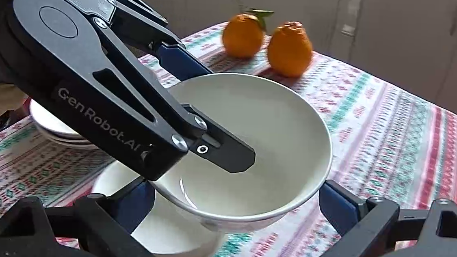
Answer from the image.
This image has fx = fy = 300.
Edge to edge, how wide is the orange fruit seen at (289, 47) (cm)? I'd say 7.5 centimeters.
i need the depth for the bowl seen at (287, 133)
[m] Depth: 0.180 meters.
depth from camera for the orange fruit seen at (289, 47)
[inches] I'd say 18.7 inches.
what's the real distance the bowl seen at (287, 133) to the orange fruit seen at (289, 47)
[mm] About 322 millimeters apart.
